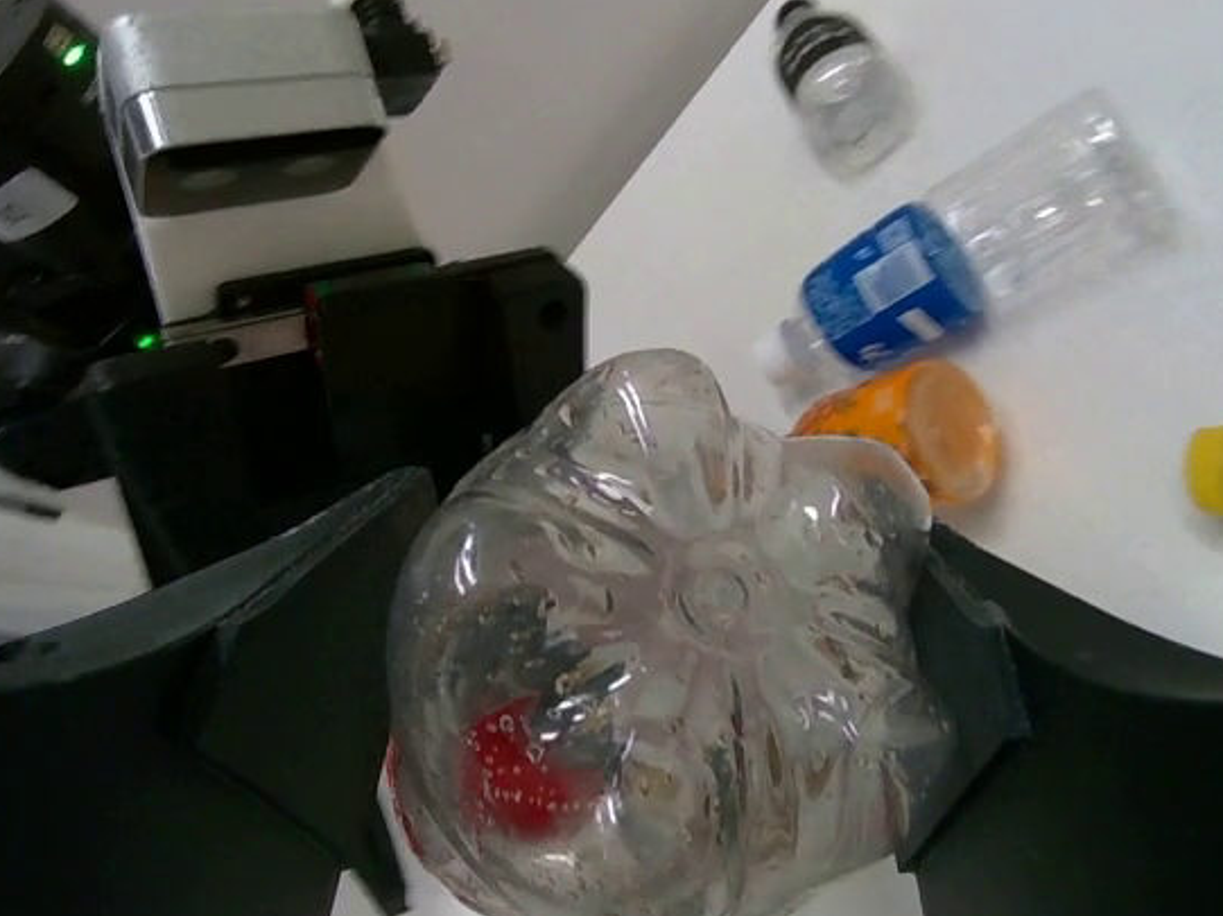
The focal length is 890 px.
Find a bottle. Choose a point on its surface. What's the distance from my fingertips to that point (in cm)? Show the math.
Where the fingertips would meet: at (638, 501), depth ≈ 14.9 cm
Bottle: at (677, 684), depth ≈ 10.9 cm
Ahead = object depth - fingertip depth = 10.9 - 14.9 = -4.0 cm
Right of the fingertips ≈ 0.6 cm
Down from the fingertips ≈ 1.8 cm
Total distance = √(ahead² + right² + down²) = √((-4.0)² + 0.6² + 1.8²) = 4.4 cm
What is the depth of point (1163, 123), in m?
0.418
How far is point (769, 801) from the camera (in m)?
0.106
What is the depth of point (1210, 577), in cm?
33.2
